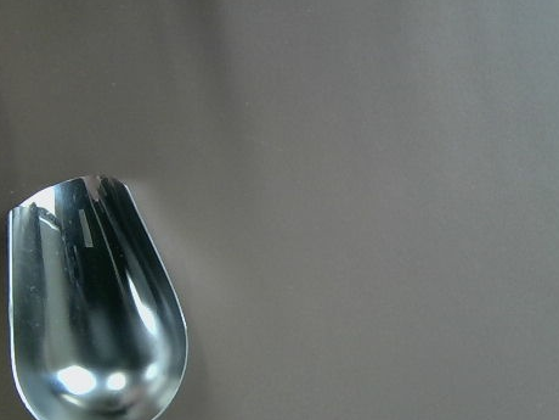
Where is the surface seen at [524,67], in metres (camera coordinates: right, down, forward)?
(0.148, -0.086, 0.341)

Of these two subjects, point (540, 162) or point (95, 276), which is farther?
point (540, 162)

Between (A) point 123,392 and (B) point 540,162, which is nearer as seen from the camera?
(A) point 123,392

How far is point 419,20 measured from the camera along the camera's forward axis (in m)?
0.34

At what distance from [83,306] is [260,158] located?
134 millimetres

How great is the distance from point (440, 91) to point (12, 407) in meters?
0.33

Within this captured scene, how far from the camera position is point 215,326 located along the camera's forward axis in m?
0.34

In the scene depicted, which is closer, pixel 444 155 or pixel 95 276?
pixel 95 276

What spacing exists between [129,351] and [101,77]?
0.16 m

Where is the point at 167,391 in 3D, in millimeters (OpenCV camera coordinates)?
(-62, 100, 309)

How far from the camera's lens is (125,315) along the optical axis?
31.9cm

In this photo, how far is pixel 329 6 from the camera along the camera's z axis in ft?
1.11

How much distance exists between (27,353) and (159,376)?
0.07 metres

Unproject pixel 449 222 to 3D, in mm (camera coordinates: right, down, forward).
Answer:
(104, 8, 344)

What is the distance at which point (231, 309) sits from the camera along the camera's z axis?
345 mm

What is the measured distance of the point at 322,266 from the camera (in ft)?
1.13

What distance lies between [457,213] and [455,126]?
5.3 cm

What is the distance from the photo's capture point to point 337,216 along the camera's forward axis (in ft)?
1.13

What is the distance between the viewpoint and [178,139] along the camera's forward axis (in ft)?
1.11

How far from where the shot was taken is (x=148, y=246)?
317mm

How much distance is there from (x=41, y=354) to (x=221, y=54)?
0.659ft
